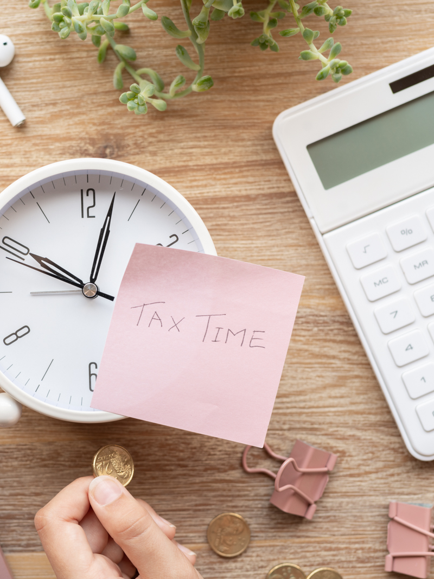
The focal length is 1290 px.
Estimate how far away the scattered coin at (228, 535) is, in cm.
60.2
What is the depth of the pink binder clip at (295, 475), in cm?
60.0
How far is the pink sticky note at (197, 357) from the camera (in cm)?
54.3
